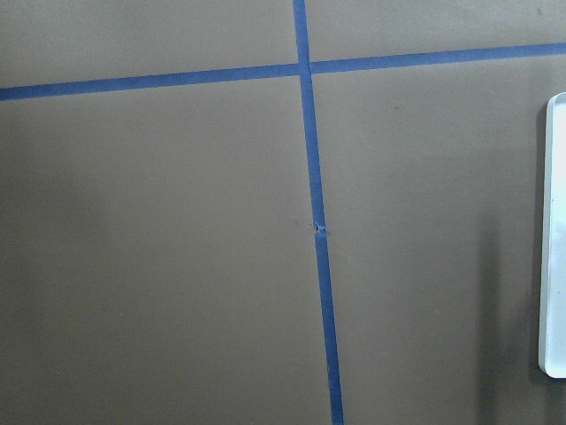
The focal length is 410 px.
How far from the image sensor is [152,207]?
0.339 meters

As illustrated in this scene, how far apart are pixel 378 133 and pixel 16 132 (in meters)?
0.296

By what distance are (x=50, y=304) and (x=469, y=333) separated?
35.2 centimetres

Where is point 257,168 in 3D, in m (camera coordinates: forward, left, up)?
(0.342, 0.021, 0.038)

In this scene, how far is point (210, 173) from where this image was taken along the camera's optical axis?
0.340 metres

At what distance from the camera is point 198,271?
1.121ft

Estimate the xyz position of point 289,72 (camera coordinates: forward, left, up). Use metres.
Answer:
(0.341, -0.005, 0.118)

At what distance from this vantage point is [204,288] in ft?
1.123

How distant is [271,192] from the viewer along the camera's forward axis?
343mm

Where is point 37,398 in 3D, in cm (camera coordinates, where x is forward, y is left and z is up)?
(33.8, 20.3, -15.2)

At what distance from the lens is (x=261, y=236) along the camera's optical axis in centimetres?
34.3

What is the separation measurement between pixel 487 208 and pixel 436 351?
0.130 m

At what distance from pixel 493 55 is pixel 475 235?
0.502ft

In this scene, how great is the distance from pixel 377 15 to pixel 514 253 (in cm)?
23.3

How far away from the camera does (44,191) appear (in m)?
0.334

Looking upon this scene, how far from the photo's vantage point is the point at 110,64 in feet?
1.096

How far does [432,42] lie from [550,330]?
0.266 m

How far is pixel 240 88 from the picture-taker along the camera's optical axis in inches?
13.35
